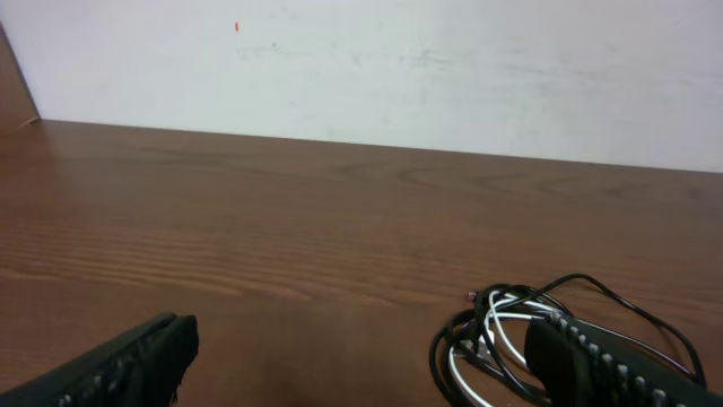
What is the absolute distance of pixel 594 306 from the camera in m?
0.332

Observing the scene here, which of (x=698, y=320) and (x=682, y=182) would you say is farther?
(x=682, y=182)

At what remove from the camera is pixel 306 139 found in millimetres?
583

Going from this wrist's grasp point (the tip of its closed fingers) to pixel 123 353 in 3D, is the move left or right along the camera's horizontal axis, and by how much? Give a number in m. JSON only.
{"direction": "left", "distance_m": 0.046}

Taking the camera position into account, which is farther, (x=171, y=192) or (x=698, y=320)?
(x=171, y=192)

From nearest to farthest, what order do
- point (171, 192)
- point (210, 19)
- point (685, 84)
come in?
point (171, 192), point (210, 19), point (685, 84)

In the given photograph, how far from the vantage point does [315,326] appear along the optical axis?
0.948 ft

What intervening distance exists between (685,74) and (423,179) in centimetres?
40.7

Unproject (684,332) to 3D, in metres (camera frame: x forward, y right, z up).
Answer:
(0.315, 0.277, -0.111)

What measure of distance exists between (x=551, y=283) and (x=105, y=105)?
2.137ft

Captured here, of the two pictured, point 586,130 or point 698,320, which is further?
point 586,130

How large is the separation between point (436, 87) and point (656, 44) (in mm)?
303

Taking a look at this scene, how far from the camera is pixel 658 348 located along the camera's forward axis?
0.299m

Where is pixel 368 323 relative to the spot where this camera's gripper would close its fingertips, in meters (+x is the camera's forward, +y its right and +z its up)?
(0.200, 0.005, -0.062)

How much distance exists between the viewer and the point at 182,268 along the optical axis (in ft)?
1.082

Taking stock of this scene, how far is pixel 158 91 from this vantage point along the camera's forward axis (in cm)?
54.3

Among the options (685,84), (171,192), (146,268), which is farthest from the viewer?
(685,84)

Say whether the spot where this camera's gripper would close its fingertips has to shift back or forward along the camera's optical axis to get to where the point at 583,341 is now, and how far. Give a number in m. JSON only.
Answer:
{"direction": "back", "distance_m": 0.018}

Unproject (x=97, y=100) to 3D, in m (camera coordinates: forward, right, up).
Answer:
(0.552, -0.406, 0.159)

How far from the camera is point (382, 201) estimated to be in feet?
1.478

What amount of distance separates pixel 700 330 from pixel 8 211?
679mm

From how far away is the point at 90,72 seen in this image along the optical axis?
0.530 meters

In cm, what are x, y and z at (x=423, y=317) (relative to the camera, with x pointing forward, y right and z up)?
(30.5, 4.9, -9.4)

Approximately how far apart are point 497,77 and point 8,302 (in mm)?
589

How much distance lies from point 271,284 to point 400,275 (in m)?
0.117

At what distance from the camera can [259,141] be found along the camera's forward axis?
1.864 ft

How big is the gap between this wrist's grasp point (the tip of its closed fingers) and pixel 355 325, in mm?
207
